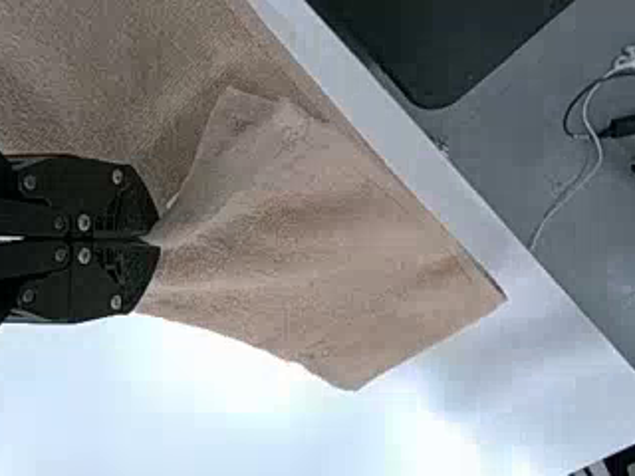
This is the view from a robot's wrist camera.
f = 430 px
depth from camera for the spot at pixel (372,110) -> 10.8 inches.
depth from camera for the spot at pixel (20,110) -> 9.0 inches.
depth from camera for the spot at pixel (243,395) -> 17.1 inches.
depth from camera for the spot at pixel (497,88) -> 44.7 inches.
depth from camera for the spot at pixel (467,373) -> 18.5 inches.
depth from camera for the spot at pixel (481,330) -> 16.8 inches.
